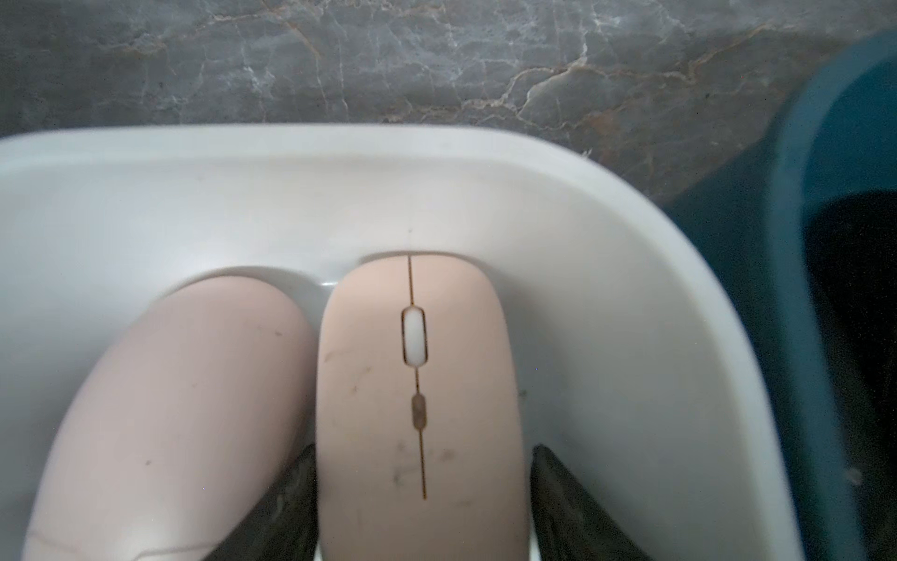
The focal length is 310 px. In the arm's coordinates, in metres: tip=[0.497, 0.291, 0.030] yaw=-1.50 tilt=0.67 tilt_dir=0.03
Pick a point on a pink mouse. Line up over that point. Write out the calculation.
Pink mouse: pixel (418, 369)
Spot straight below the gripper: (433, 460)
Offset right in the image: about -0.004 m
Offset up in the image: about 0.025 m
Image right, in the arm's axes = (cos(yaw), sin(yaw)) = (cos(-1.50), sin(-1.50)) = (0.071, -0.997)
Image up, in the arm's axes = (-sin(yaw), cos(yaw)) = (0.997, 0.071)
Move = offset right * image right + offset up * image up = -0.004 * (0.071, -0.997) + 0.025 * (0.997, 0.071) = (0.025, 0.006) m
Goal = tip + move = (0.497, 0.291) + (0.025, 0.006) = (0.522, 0.297) m
Distance to move = sqrt(0.025^2 + 0.006^2) = 0.026 m
Lined up to begin with (within 0.02 m)? 0.026 >= 0.02, so no
